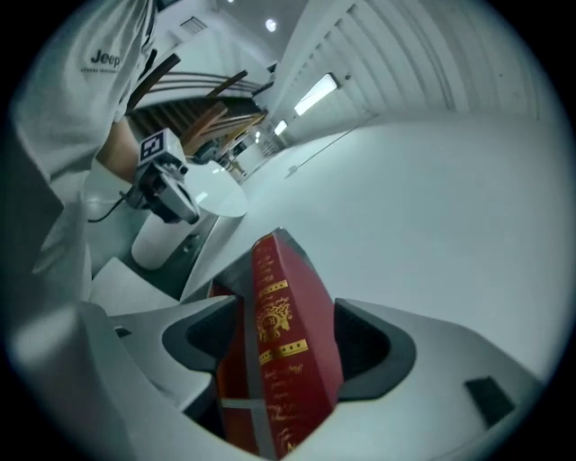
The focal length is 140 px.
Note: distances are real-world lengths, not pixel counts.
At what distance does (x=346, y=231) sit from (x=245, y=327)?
415 millimetres

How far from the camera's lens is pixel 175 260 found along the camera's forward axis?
1.052 meters

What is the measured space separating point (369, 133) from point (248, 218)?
47.63 inches

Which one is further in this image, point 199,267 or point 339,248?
point 199,267

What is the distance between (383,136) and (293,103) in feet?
8.555

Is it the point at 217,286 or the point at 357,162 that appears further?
the point at 357,162

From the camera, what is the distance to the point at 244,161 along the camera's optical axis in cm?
533.2

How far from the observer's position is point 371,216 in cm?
37.1

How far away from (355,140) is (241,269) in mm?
1200

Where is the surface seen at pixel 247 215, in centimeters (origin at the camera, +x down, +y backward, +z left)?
(-11.7, -114.3, 34.7)

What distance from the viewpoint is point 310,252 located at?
0.427 meters

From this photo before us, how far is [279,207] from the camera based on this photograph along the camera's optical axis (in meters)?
0.846

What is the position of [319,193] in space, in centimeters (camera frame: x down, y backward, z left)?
(-18.1, -66.1, -16.1)

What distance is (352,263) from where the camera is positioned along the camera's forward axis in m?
0.313

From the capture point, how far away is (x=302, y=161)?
134.0 cm

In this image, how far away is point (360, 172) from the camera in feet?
1.857

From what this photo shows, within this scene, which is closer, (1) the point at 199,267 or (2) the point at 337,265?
(2) the point at 337,265

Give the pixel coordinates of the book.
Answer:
(283, 350)
